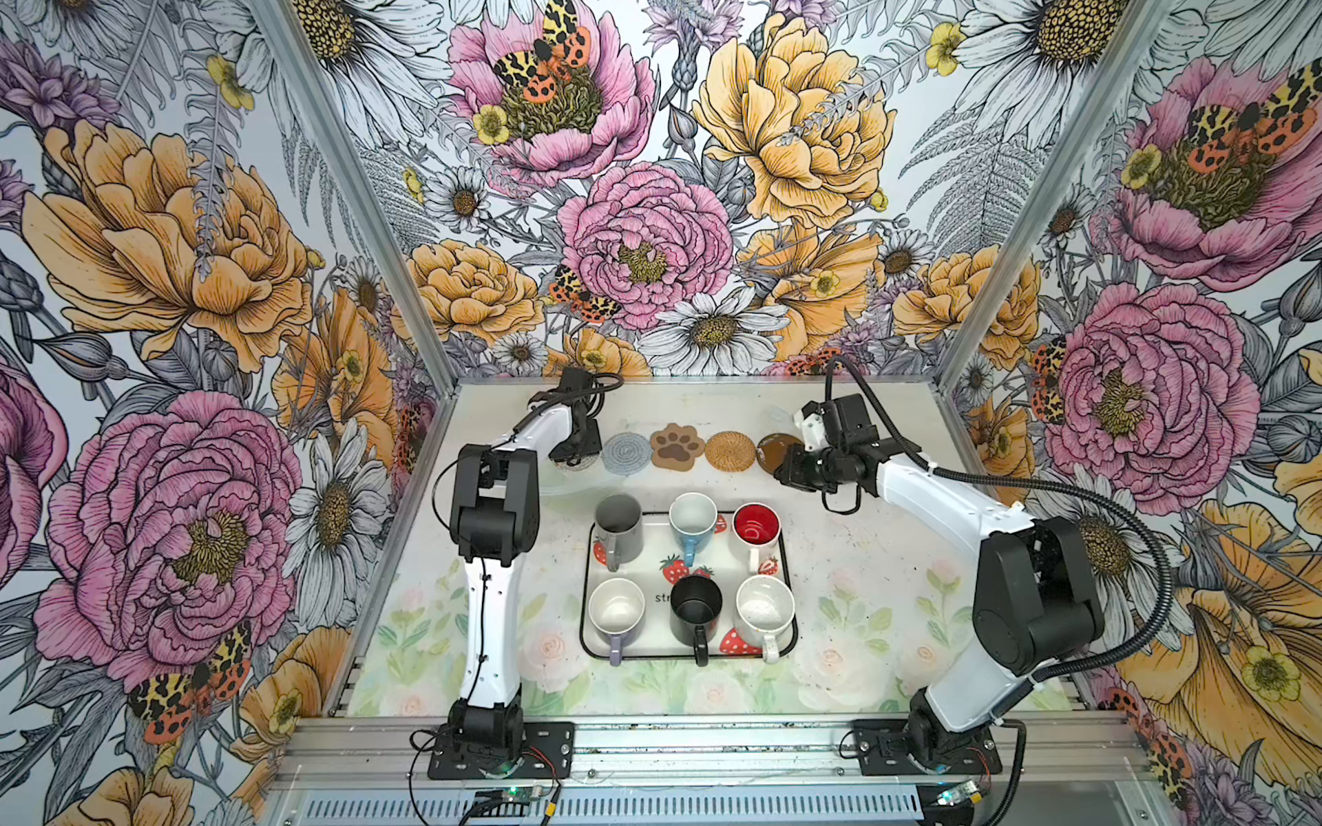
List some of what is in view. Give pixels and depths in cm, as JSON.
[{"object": "scratched brown wooden round coaster", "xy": [772, 448], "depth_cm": 112.0}, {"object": "woven rattan round coaster", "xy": [732, 452], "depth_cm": 111.2}, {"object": "cork paw print coaster", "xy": [672, 448], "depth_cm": 111.9}, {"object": "white strawberry serving tray", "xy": [633, 610], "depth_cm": 87.2}, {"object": "black mug", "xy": [695, 601], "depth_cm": 87.9}, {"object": "red inside white mug", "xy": [758, 526], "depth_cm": 95.8}]
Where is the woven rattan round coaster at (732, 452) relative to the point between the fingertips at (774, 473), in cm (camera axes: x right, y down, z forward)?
-5.7, -3.0, 18.1
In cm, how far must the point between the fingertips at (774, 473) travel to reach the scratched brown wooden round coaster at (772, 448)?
19.5
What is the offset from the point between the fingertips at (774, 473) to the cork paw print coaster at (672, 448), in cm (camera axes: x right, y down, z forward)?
-18.4, -3.8, 18.8
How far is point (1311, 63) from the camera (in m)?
0.56
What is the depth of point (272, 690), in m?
0.73
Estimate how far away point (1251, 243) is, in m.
0.62
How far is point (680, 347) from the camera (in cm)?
122.1
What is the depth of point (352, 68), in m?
0.80
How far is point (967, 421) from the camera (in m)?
1.22
